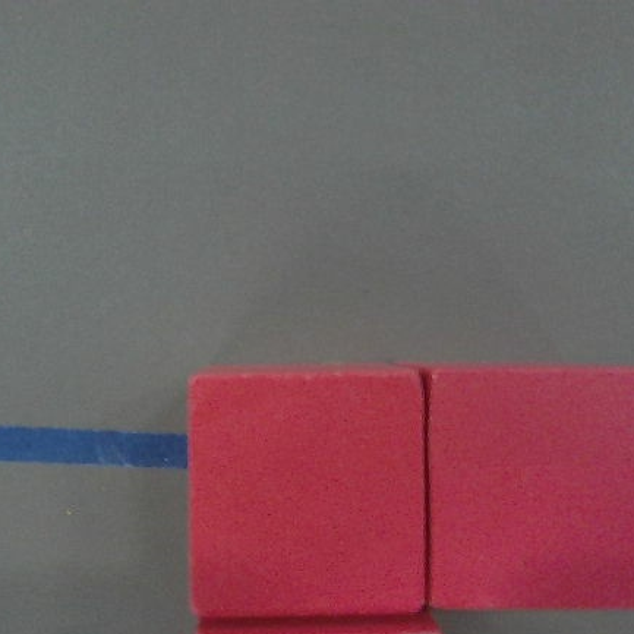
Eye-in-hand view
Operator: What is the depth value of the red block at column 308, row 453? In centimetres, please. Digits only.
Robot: 14.3
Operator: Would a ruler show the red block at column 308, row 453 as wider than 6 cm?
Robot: no
